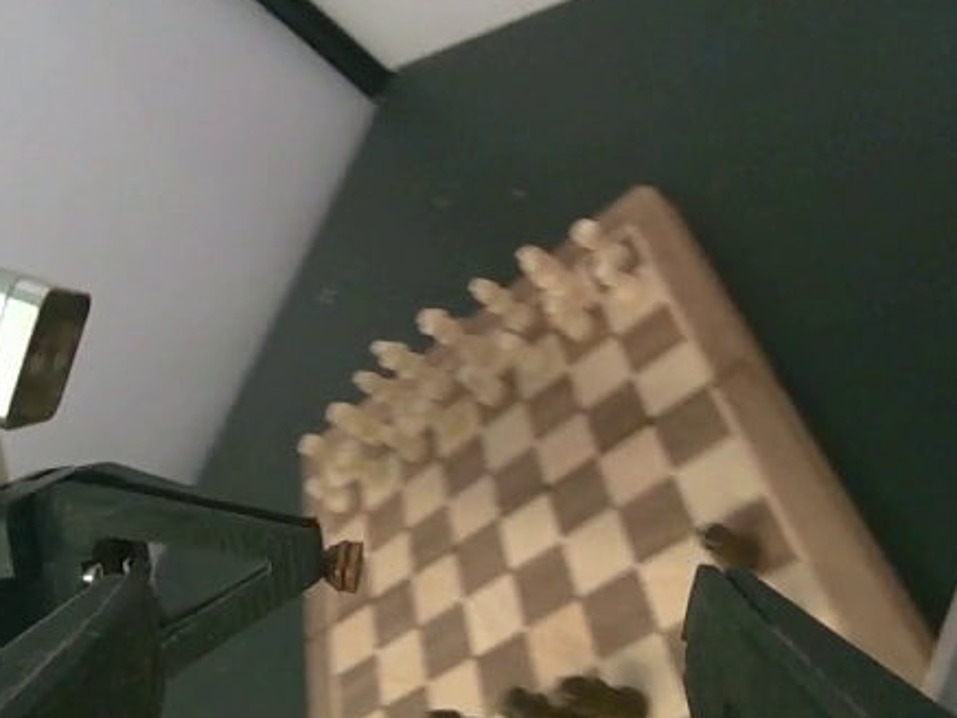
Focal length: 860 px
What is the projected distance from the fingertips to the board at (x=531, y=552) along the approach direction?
9.6 inches
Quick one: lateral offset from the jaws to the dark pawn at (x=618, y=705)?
3.0 inches right
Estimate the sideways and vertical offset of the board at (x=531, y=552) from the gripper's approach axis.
2.2 inches right and 8.0 inches down
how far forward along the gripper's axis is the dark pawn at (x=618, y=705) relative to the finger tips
5.9 inches
